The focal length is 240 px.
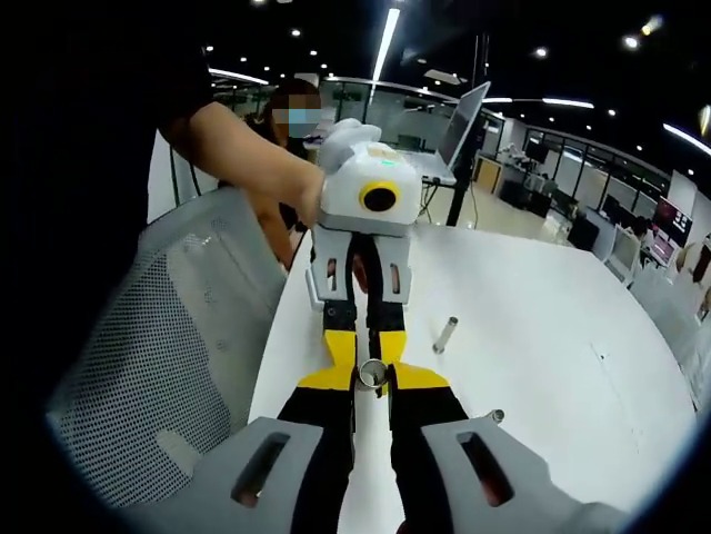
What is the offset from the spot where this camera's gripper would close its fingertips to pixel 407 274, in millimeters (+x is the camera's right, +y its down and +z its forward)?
(31, -52, 64)

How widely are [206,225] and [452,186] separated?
19.46 inches

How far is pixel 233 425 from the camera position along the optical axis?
0.593 feet

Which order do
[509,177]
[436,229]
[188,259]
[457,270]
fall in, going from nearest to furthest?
[188,259] → [457,270] → [436,229] → [509,177]

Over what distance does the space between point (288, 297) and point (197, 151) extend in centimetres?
25.1

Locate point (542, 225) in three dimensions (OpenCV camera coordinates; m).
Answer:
(3.539, -0.741, 3.663)

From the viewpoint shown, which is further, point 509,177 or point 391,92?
point 391,92

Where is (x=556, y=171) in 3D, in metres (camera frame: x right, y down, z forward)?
(4.608, -2.183, 3.949)

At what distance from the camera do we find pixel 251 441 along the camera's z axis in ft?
0.146

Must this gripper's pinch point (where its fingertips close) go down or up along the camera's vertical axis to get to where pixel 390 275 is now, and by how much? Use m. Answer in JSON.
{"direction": "up", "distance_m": 0.052}

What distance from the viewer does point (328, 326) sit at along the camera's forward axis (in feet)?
0.512

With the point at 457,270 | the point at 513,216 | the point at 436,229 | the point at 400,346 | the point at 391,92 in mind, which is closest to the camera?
the point at 400,346

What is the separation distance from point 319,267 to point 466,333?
0.251 meters

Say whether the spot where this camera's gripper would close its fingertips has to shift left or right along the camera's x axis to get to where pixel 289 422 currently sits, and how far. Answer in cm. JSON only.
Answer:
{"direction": "left", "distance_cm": 2.7}

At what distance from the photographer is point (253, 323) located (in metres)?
0.277

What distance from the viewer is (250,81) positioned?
3894 millimetres

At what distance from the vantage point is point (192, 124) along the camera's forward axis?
0.689ft

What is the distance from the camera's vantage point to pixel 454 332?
31.4 cm

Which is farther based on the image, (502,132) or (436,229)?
(502,132)

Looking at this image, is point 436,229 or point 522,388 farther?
point 436,229

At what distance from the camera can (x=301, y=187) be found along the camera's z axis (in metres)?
0.241

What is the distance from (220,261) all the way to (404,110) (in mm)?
5817

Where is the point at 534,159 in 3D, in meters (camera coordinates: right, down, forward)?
(3.465, -2.094, 3.526)

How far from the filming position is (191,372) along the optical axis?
0.536ft

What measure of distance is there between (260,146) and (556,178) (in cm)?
631.3

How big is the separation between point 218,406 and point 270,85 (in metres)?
6.347

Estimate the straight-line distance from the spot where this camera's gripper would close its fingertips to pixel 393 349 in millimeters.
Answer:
36
